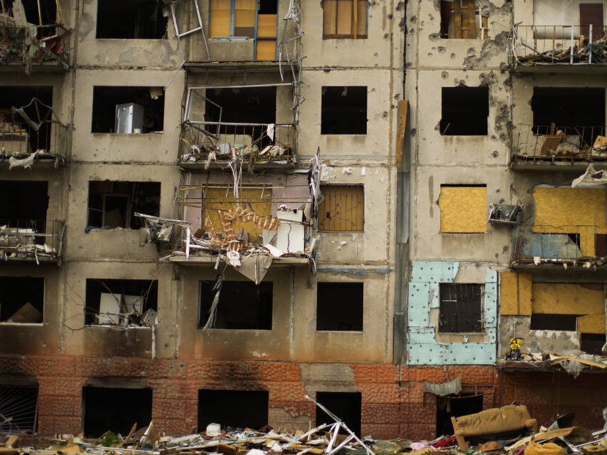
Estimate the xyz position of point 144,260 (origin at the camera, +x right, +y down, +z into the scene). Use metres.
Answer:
(-4.62, 0.94, 23.68)

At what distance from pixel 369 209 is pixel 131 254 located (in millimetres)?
7071

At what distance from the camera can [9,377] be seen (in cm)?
2359

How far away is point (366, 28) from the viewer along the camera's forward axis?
23.5 metres

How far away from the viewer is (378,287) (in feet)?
74.9

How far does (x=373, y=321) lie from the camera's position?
74.7ft

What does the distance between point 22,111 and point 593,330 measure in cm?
1766

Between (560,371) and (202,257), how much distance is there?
1011 cm

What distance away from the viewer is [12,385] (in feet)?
77.7

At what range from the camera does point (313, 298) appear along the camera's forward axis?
23.0 m

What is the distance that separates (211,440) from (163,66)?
10.9 m

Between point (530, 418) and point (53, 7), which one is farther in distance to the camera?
point (53, 7)

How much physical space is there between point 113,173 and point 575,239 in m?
13.6

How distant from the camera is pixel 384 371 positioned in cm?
2249

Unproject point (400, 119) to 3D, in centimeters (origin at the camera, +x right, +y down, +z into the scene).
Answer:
(279, -309, 2277)

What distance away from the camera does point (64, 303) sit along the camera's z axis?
2372cm

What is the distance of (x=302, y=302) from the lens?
75.5 ft

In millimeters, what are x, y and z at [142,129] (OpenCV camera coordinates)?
(-4942, -3009, 24854)

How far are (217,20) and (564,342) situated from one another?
13.8 metres
